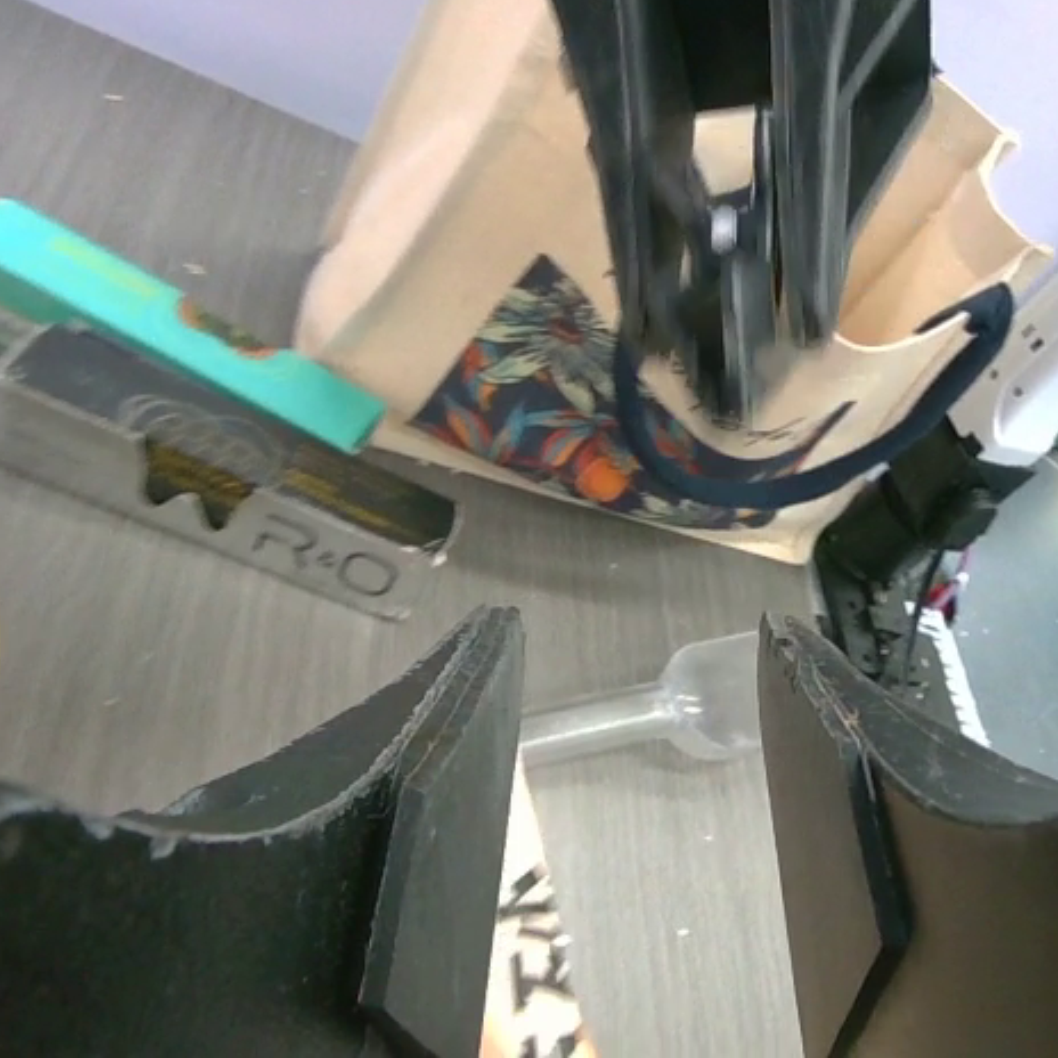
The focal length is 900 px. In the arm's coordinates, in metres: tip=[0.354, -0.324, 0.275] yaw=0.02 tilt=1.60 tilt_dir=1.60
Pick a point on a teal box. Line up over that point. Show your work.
Teal box: pixel (21, 272)
Where the gripper would land: (307, 986)
Offset right in the picture ≈ -0.188 m
Offset up in the picture ≈ 0.240 m
Picture right, in the arm's axes = (cos(yaw), sin(yaw)) = (cos(0.02), sin(0.02)) = (1.000, 0.020)
Picture up, in the arm's axes = (-sin(yaw), cos(yaw)) = (-0.020, 1.000)
Move = offset right × picture right + offset up × picture up = -0.188 × (1.000, 0.020) + 0.240 × (-0.020, 1.000) = (-0.193, 0.236) m
Target = tip + move = (0.354, -0.324) + (-0.193, 0.236) = (0.161, -0.088) m
Distance to move = √((-0.193)² + 0.236²) = 0.305 m
Already lined up (within 0.02 m)? 0.305 ≥ 0.02, so no
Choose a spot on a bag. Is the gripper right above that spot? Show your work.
Bag: pixel (461, 293)
Where the gripper would land: (307, 986)
Offset right in the picture ≈ -0.019 m (measured in the arm's xy plane; from this camera angle, the point appears right of the landing spot)
Offset up in the picture ≈ 0.263 m
Picture right, in the arm's axes = (cos(yaw), sin(yaw)) = (cos(0.02), sin(0.02)) = (1.000, 0.020)
Picture up, in the arm's axes = (-sin(yaw), cos(yaw)) = (-0.020, 1.000)
Move = offset right × picture right + offset up × picture up = -0.019 × (1.000, 0.020) + 0.263 × (-0.020, 1.000) = (-0.024, 0.263) m
Target = tip + move = (0.354, -0.324) + (-0.024, 0.263) = (0.330, -0.061) m
Distance to move = √((-0.024)² + 0.263²) = 0.264 m
Lined up (within 0.02 m)? 0.264 ≥ 0.02, so no
